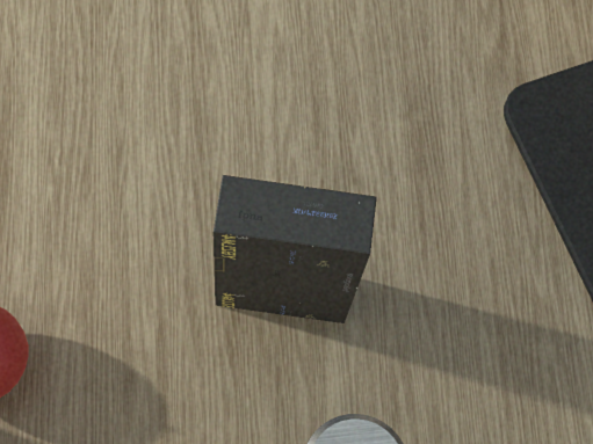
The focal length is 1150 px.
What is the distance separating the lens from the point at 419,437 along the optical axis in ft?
2.71

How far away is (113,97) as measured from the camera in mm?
903

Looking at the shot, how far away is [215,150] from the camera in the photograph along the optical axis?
89.3cm

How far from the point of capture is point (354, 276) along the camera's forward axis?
2.435 feet

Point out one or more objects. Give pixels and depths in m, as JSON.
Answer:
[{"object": "box", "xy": [290, 248], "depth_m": 0.707}]

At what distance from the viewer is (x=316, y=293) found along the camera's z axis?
78.9 cm

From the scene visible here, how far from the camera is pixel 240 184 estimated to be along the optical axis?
2.319ft

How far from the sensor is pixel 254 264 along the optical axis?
2.449 feet
